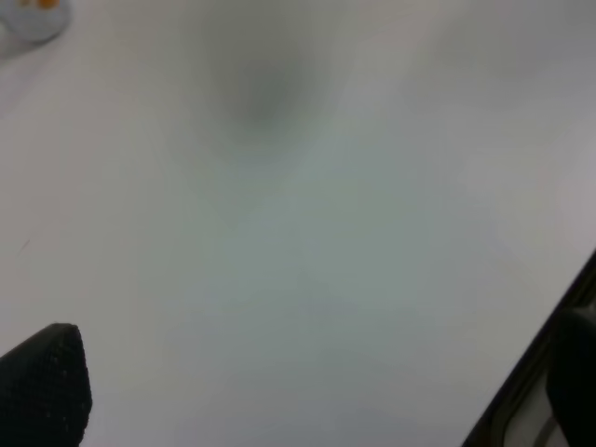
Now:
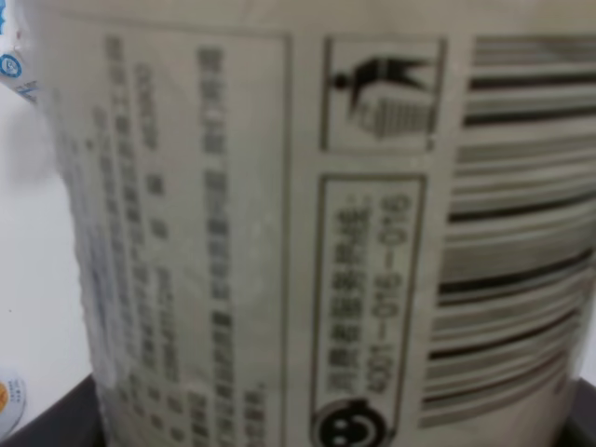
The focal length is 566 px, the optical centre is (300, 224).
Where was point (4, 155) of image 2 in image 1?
out of view
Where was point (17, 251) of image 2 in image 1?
out of view
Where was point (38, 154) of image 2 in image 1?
out of view
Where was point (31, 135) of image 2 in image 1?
out of view
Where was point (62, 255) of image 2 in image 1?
out of view
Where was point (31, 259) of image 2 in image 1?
out of view
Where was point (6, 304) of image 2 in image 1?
out of view
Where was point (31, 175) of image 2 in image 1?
out of view
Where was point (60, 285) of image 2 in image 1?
out of view
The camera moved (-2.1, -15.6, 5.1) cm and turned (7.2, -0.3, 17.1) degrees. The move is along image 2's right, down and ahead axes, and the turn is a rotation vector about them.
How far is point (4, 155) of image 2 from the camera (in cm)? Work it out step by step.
In image 1: out of view, so can't triangulate
Depth by eye ~ 45.2 cm
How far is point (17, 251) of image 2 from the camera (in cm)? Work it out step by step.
In image 1: out of view, so can't triangulate
Depth by eye ~ 42.3 cm
